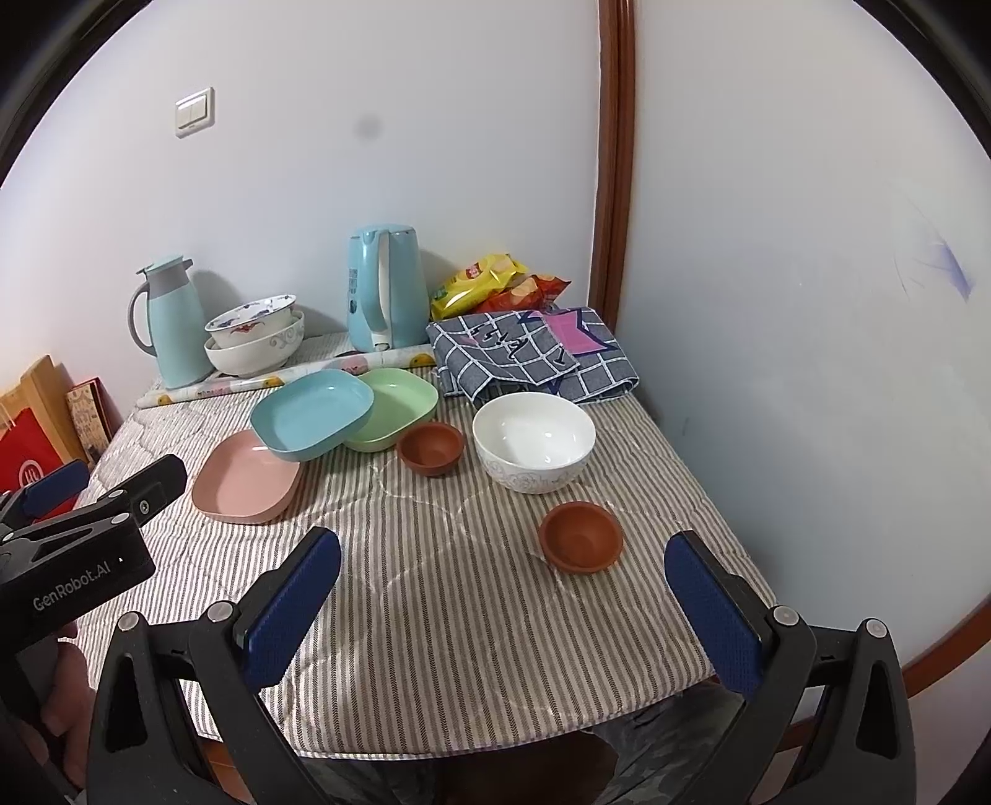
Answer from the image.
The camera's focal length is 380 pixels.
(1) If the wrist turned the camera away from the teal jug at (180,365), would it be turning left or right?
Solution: right
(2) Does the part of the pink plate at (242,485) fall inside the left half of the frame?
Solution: yes
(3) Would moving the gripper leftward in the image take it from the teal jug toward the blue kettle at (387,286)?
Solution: no
